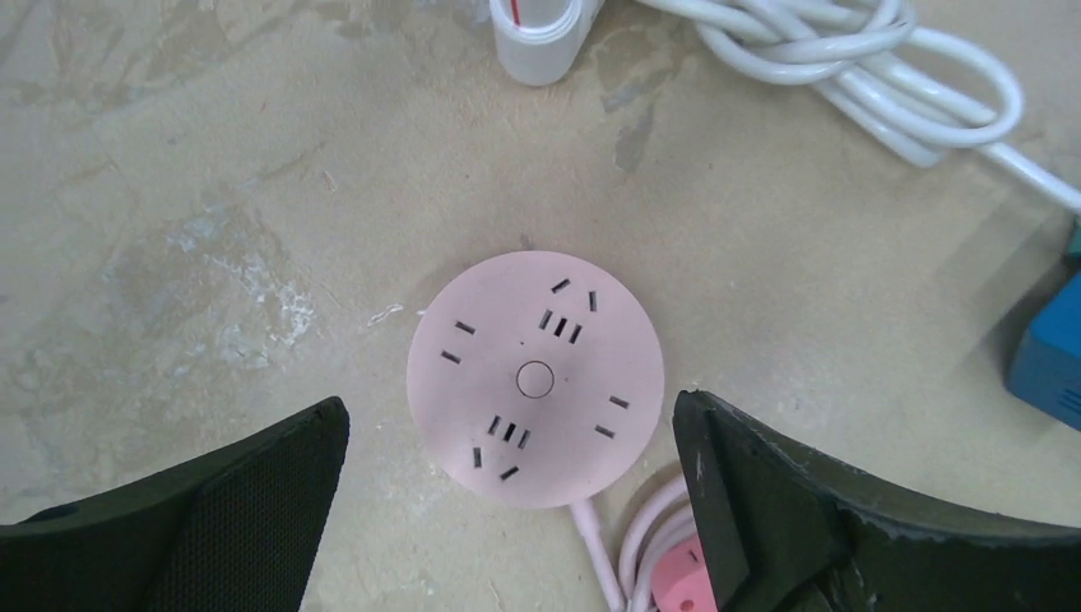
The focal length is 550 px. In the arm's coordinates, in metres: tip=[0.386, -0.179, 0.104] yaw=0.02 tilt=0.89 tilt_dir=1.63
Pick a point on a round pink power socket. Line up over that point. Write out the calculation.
Round pink power socket: pixel (534, 372)
Where the gripper would land: (533, 381)
Error right in the image ≈ 0.000 m
Error up in the image ≈ 0.003 m
Image right, in the arm's axes = (cos(yaw), sin(yaw)) = (cos(0.02), sin(0.02)) = (1.000, 0.020)
Image up, in the arm's axes = (-sin(yaw), cos(yaw)) = (-0.020, 1.000)
Move = error right · image right + error up · image up = 0.000 · (1.000, 0.020) + 0.003 · (-0.020, 1.000) = (0.000, 0.003) m
Target = tip + move = (0.386, -0.179) + (0.000, 0.003) = (0.386, -0.176) m
Distance to move = √(0.000² + 0.003²) = 0.003 m
Already lined up (within 0.02 m)? 0.003 < 0.02, so yes
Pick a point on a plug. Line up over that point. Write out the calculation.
Plug: pixel (681, 585)
Where the gripper would land: (533, 381)
Error right in the image ≈ 0.057 m
Error up in the image ≈ -0.077 m
Image right, in the arm's axes = (cos(yaw), sin(yaw)) = (cos(0.02), sin(0.02)) = (1.000, 0.020)
Image up, in the arm's axes = (-sin(yaw), cos(yaw)) = (-0.020, 1.000)
Move = error right · image right + error up · image up = 0.057 · (1.000, 0.020) + (-0.077) · (-0.020, 1.000) = (0.059, -0.076) m
Target = tip + move = (0.386, -0.179) + (0.059, -0.076) = (0.445, -0.255) m
Distance to move = √(0.059² + (-0.076)²) = 0.096 m
Already lined up (within 0.02 m)? 0.096 ≥ 0.02, so no
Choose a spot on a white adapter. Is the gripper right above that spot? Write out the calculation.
White adapter: pixel (542, 26)
Where the gripper would land: (533, 381)
Error right in the image ≈ 0.003 m
Error up in the image ≈ 0.125 m
Image right, in the arm's axes = (cos(yaw), sin(yaw)) = (cos(0.02), sin(0.02)) = (1.000, 0.020)
Image up, in the arm's axes = (-sin(yaw), cos(yaw)) = (-0.020, 1.000)
Move = error right · image right + error up · image up = 0.003 · (1.000, 0.020) + 0.125 · (-0.020, 1.000) = (0.001, 0.125) m
Target = tip + move = (0.386, -0.179) + (0.001, 0.125) = (0.387, -0.054) m
Distance to move = √(0.001² + 0.125²) = 0.125 m
Lined up (within 0.02 m)? 0.125 ≥ 0.02, so no
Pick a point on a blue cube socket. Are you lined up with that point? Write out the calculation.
Blue cube socket: pixel (1045, 369)
Where the gripper would land: (533, 381)
Error right in the image ≈ 0.199 m
Error up in the image ≈ 0.007 m
Image right, in the arm's axes = (cos(yaw), sin(yaw)) = (cos(0.02), sin(0.02)) = (1.000, 0.020)
Image up, in the arm's axes = (-sin(yaw), cos(yaw)) = (-0.020, 1.000)
Move = error right · image right + error up · image up = 0.199 · (1.000, 0.020) + 0.007 · (-0.020, 1.000) = (0.199, 0.011) m
Target = tip + move = (0.386, -0.179) + (0.199, 0.011) = (0.585, -0.168) m
Distance to move = √(0.199² + 0.011²) = 0.199 m
Lined up (within 0.02 m)? 0.199 ≥ 0.02, so no
